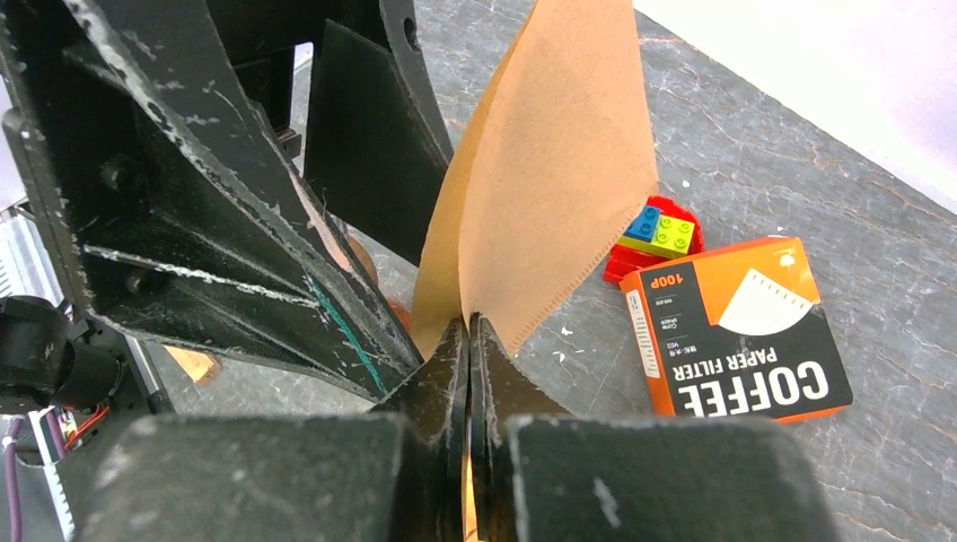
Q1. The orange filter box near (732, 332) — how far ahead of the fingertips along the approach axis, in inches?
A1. 4.7 inches

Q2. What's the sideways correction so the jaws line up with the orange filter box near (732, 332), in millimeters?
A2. right: 200 millimeters

